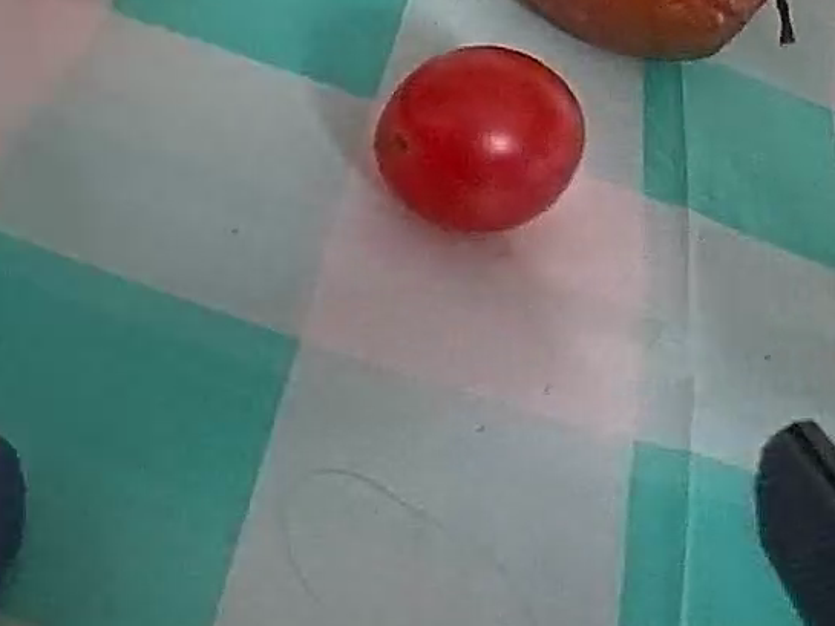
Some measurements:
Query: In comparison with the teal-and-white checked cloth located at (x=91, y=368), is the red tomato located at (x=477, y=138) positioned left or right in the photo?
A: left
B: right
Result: B
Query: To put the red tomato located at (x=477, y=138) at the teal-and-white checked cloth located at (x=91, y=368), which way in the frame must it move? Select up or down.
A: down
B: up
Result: A
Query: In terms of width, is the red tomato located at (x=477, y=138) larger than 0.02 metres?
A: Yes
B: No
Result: A
